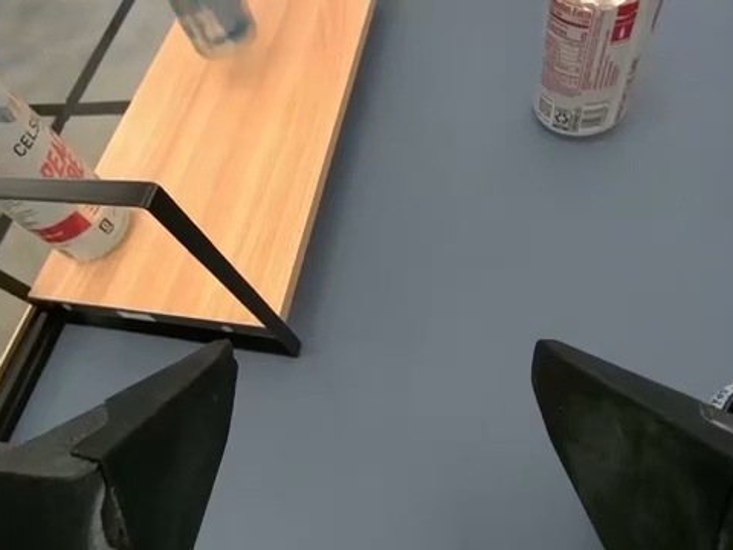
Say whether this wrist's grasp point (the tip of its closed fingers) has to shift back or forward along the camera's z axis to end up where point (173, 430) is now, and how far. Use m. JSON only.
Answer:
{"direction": "back", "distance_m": 0.036}

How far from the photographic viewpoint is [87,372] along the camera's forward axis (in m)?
0.362

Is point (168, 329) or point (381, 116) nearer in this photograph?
point (168, 329)

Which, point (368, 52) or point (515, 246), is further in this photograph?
point (368, 52)

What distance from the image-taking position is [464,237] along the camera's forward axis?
36.1 centimetres

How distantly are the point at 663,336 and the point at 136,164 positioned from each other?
39.7 centimetres

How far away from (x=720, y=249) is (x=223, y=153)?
1.149ft

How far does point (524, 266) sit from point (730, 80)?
0.224 m

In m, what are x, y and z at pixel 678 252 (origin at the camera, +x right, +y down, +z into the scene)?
(0.200, -0.014, 0.328)

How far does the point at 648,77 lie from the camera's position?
40.3 cm

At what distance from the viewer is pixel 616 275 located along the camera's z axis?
32.8 centimetres

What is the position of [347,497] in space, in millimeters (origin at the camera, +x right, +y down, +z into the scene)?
(-12, 131, 289)

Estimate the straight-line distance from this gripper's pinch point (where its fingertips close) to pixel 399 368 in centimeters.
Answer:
21.7

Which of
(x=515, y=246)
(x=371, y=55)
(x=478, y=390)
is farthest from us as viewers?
(x=371, y=55)

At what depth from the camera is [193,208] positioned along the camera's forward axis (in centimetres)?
36.1

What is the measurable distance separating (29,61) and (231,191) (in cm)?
260.8

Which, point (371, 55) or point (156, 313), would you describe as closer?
point (156, 313)

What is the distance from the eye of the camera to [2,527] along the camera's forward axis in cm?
4.1

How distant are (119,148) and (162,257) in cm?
13.0

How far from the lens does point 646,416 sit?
7.4 cm

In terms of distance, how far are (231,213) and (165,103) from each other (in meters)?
0.148

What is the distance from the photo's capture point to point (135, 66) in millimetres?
2064

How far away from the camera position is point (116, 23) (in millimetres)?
2272

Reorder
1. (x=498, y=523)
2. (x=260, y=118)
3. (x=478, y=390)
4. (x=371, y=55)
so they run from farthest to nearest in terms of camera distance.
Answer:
(x=371, y=55) > (x=260, y=118) > (x=478, y=390) > (x=498, y=523)

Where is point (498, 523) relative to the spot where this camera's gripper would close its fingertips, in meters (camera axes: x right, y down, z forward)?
(0.067, 0.114, 0.160)

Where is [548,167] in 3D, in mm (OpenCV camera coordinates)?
(136, -80, 378)

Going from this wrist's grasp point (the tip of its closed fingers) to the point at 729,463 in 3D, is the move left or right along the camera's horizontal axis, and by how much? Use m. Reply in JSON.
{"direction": "right", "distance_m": 0.040}
